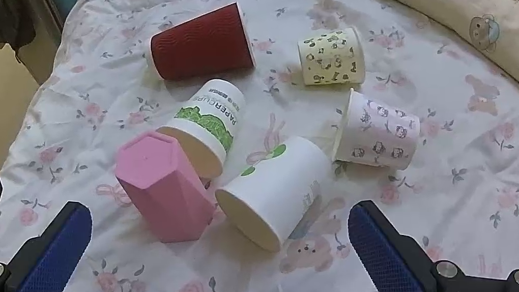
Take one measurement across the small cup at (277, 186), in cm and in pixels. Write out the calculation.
Actual size ≈ 5.4 cm
Endpoints: (254, 165), (305, 212)
Apparent size = sqrt((305 - 254)^2 + (212 - 165)^2) = 69 px
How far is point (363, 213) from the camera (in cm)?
9.8
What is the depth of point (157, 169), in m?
0.21
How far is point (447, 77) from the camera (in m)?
0.30
